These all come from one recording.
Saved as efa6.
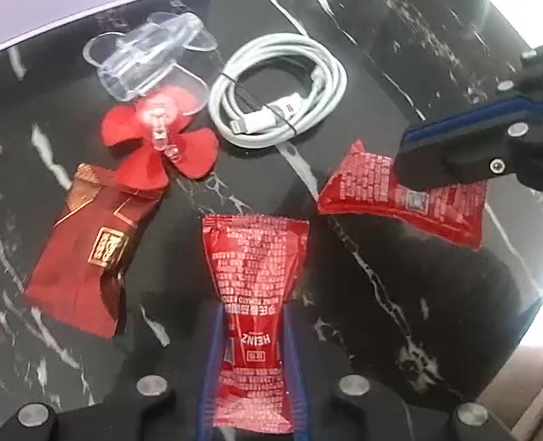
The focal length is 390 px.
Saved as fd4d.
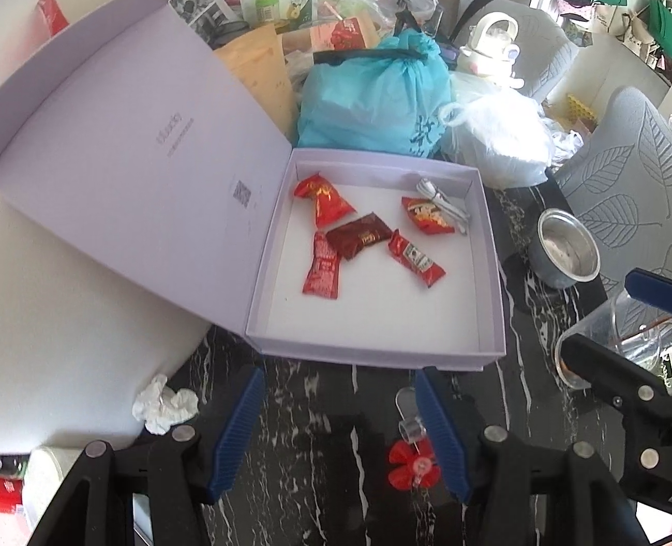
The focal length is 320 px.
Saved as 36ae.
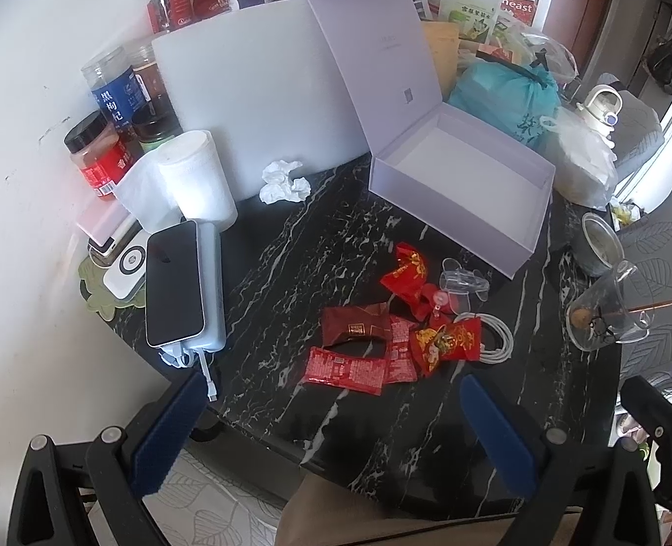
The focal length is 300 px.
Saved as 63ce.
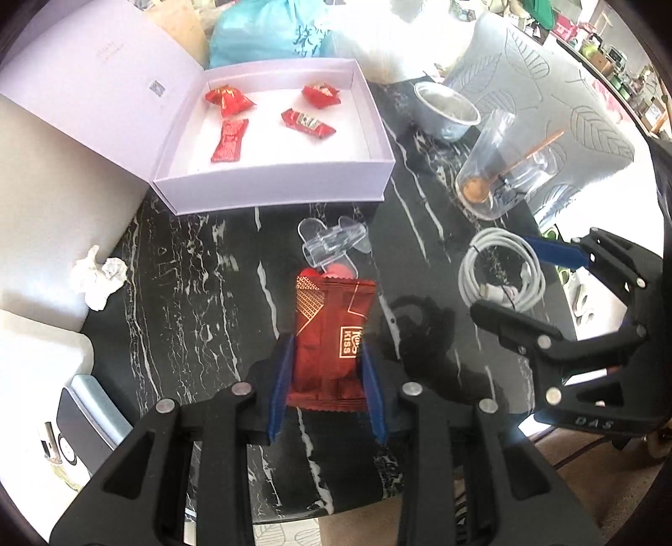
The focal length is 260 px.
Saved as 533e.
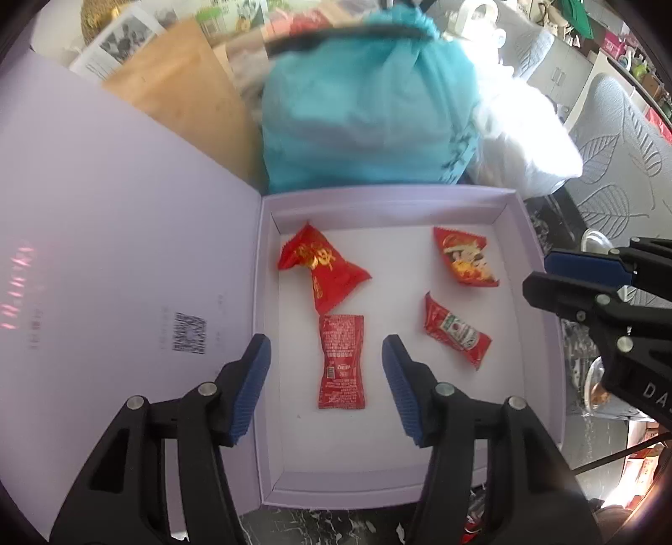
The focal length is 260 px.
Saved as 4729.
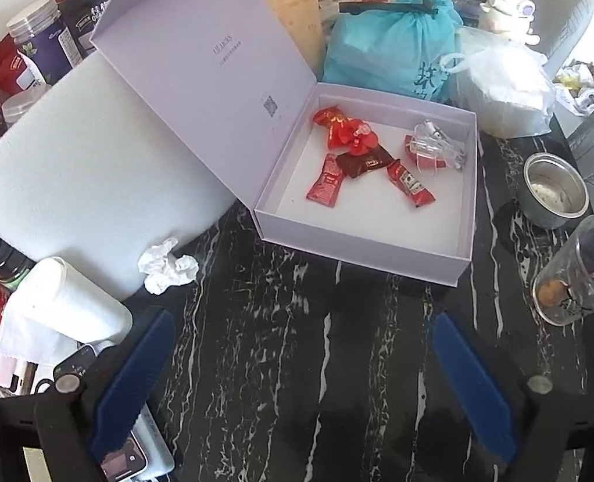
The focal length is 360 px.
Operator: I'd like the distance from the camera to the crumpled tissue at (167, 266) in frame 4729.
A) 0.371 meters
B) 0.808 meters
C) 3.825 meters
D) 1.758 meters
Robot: A
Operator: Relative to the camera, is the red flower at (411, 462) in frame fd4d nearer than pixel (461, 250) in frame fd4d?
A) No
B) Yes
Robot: B
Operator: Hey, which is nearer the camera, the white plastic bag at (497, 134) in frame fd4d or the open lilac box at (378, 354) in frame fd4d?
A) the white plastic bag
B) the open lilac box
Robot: B
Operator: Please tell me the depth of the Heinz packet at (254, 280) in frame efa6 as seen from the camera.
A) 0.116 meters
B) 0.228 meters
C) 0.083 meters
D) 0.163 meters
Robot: A
